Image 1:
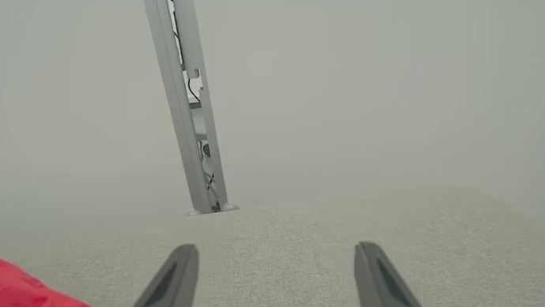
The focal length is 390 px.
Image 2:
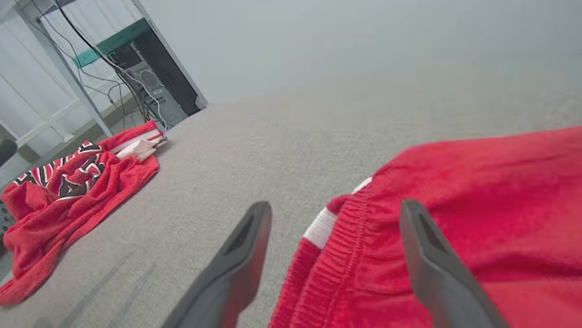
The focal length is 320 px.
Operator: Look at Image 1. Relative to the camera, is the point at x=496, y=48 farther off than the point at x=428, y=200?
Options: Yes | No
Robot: Yes
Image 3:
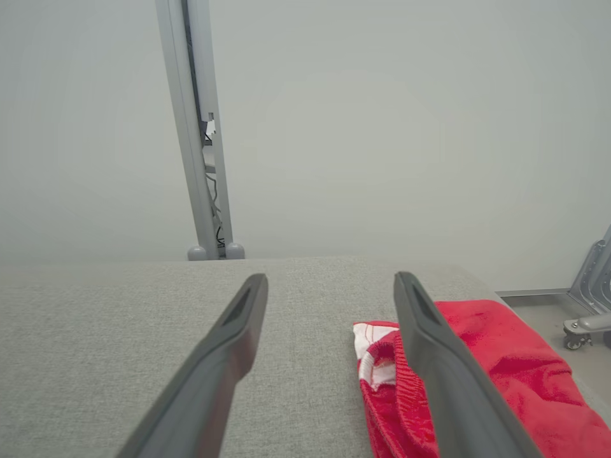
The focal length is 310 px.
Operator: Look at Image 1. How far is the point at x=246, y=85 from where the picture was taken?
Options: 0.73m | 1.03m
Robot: 0.73m
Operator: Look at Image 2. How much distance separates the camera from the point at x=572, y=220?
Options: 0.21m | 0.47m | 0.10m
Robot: 0.10m
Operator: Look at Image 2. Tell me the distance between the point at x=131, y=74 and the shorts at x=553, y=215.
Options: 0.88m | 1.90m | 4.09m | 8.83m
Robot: 1.90m
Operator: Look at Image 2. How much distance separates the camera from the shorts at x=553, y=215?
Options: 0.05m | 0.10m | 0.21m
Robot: 0.10m
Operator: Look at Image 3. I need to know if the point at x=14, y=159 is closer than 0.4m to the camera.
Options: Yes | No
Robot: No
